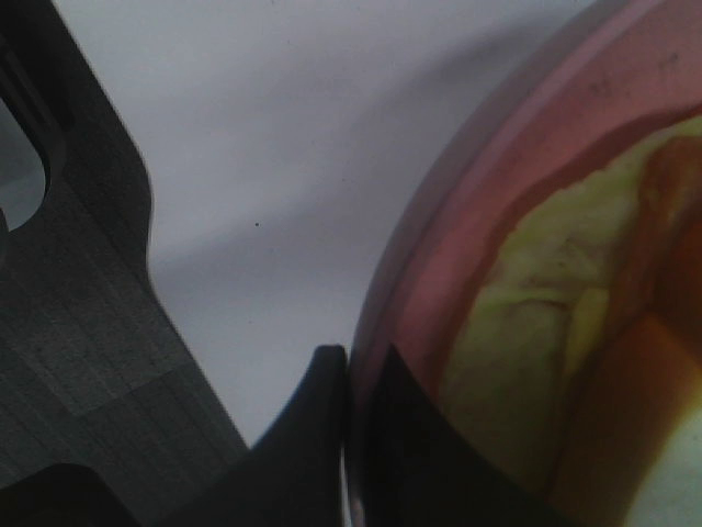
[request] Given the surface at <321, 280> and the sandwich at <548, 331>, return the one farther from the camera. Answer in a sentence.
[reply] Seen from the camera, of the surface at <321, 280> and the sandwich at <548, 331> the further one is the surface at <321, 280>.
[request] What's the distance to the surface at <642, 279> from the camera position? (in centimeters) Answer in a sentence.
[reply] From the viewpoint of this photo, the surface at <642, 279> is 13 centimetres away.
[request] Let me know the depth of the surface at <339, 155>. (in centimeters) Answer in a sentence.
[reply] The surface at <339, 155> is at a depth of 24 centimetres.
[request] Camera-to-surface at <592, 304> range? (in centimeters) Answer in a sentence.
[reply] The surface at <592, 304> is at a depth of 13 centimetres.
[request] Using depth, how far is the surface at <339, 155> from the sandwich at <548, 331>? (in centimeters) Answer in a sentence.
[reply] The sandwich at <548, 331> lies at a distance from the surface at <339, 155> of about 14 centimetres.
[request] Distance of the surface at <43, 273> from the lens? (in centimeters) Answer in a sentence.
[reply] The camera sees the surface at <43, 273> at a depth of 112 centimetres.
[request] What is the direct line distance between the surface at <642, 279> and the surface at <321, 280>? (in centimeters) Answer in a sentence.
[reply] The distance separating the surface at <642, 279> and the surface at <321, 280> is roughly 16 centimetres.
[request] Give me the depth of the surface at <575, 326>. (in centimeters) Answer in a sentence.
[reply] The surface at <575, 326> sits 13 centimetres from the camera.
